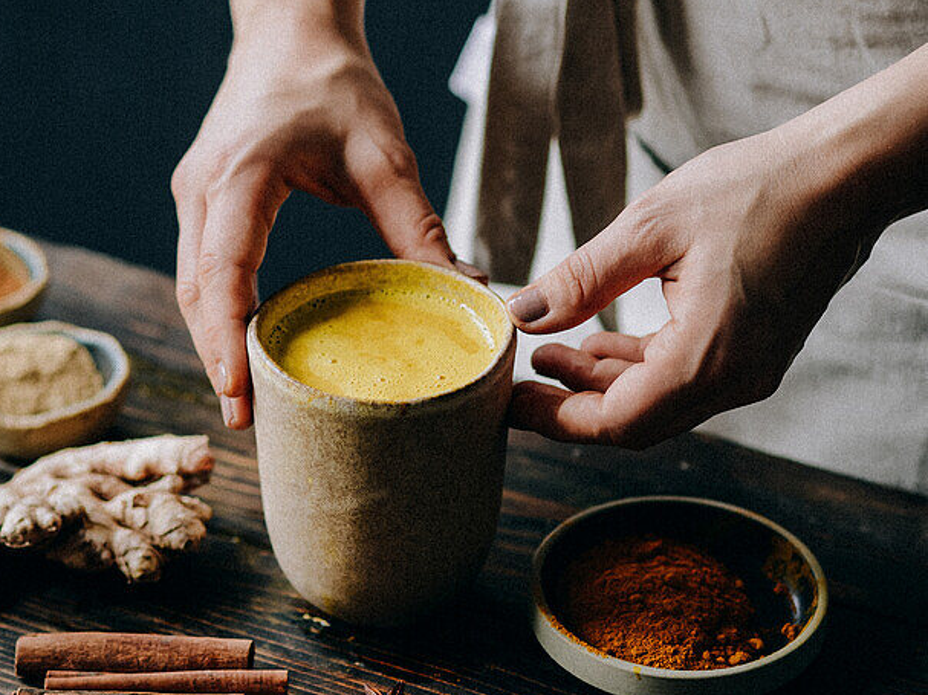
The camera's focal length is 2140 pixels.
Q: what is distance between the bowl of ground cinnamon at (678, 602) and the ceramic mug at (381, 463)
Give it in centimetres. Use a full sentence.
A: Measured point to point, the bowl of ground cinnamon at (678, 602) and the ceramic mug at (381, 463) are 11.2 cm apart.
Q: depth from camera for the ginger root
Give it in centimetres. Use a full sentence.
A: The distance from the camera to the ginger root is 72.3 cm.
Q: Based on this photo, what's the distance between the small ceramic bowl at (726, 546) and the ginger root at (86, 513) in centimetres? Reply in plain English.
A: Straight-line distance, the small ceramic bowl at (726, 546) to the ginger root at (86, 513): 21.5 cm.
Q: What's the z-distance of the spot at (355, 345) from the camera in centimetres? Use a full sentence.
A: Relative to the camera, the spot at (355, 345) sits at a depth of 70.1 cm.
Q: Compute the depth of the spot at (16, 426) in camera coordinates. Give it in centimetres. Use a full sentence.
A: The spot at (16, 426) appears at a camera distance of 77.1 cm.
Q: Would you say the ceramic mug sits under 100 cm away from the camera?
A: Yes
Q: Range to the bowl of ground cinnamon at (678, 602) in centimetres? Use a full sentence.
A: The camera depth at the bowl of ground cinnamon at (678, 602) is 68.1 cm.
Q: camera to the small ceramic bowl at (726, 546) distance pls
Give it in centimetres. Use a full sentence.
A: The small ceramic bowl at (726, 546) sits 71.3 cm from the camera.
